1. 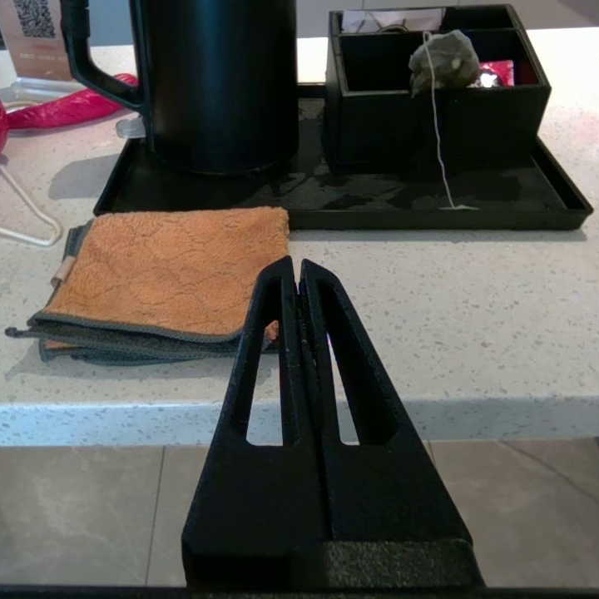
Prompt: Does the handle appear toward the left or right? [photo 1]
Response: Left

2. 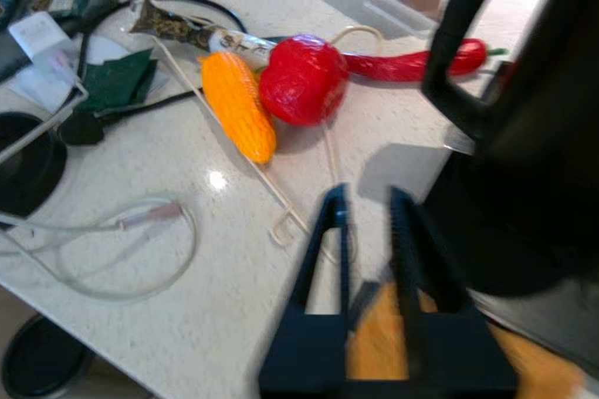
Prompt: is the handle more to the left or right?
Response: Right

